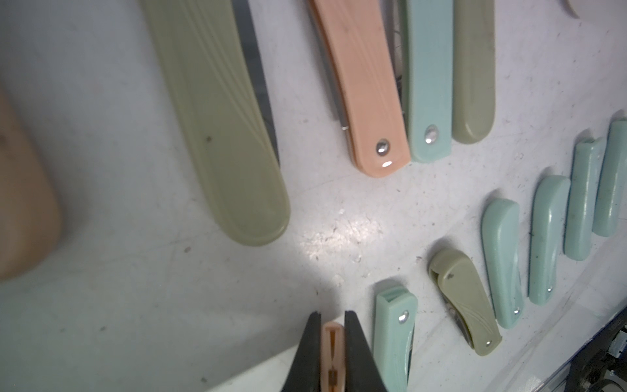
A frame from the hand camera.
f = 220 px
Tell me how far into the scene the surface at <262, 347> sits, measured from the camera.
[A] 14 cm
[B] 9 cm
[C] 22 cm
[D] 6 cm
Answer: [B]
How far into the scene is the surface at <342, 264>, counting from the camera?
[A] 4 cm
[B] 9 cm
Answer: [B]
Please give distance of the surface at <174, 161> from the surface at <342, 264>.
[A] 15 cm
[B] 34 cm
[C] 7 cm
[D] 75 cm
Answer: [C]
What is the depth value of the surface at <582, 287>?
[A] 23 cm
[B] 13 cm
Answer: [A]
